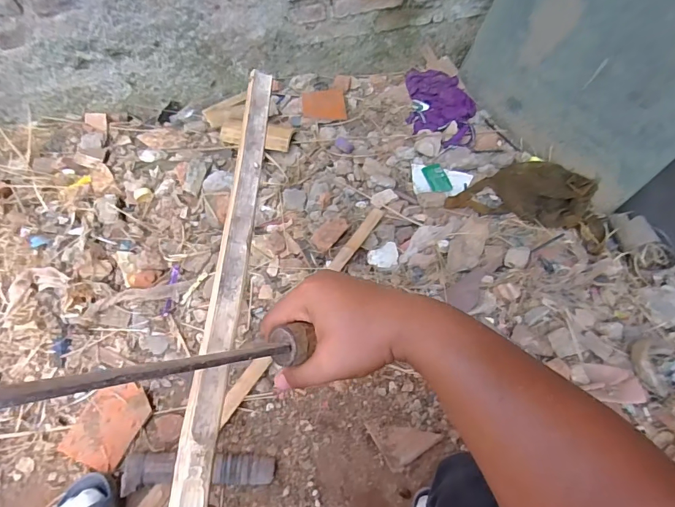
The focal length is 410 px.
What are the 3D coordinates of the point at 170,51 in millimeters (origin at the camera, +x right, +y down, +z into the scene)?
(-462, -562, 1171)

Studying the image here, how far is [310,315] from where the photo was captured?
1.026 ft

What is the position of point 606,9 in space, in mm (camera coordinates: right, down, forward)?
(618, -560, 902)

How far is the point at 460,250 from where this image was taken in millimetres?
936

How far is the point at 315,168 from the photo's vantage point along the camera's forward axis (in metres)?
1.130

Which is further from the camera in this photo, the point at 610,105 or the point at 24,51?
the point at 24,51

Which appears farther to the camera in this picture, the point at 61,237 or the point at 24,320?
the point at 61,237

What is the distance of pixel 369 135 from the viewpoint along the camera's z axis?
1184 mm

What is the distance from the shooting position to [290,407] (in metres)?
0.776

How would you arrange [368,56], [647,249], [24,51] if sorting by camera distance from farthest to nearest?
1. [368,56]
2. [24,51]
3. [647,249]

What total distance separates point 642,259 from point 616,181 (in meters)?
0.200

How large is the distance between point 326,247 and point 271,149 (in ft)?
1.164

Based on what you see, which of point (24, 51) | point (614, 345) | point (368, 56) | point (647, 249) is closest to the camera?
point (614, 345)

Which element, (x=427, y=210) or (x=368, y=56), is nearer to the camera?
(x=427, y=210)

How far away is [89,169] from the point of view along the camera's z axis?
111.0 centimetres

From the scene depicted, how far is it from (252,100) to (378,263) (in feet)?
1.940

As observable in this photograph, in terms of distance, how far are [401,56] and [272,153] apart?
1.880 feet

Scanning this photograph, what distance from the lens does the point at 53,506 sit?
26.67 inches

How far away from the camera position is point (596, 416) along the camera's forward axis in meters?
0.240

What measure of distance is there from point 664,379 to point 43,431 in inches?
44.78

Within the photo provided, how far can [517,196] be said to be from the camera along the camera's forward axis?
1013 millimetres

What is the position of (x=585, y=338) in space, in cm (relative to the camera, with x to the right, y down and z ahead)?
(50.4, 17.2, 79.8)

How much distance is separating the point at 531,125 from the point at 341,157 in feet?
1.777
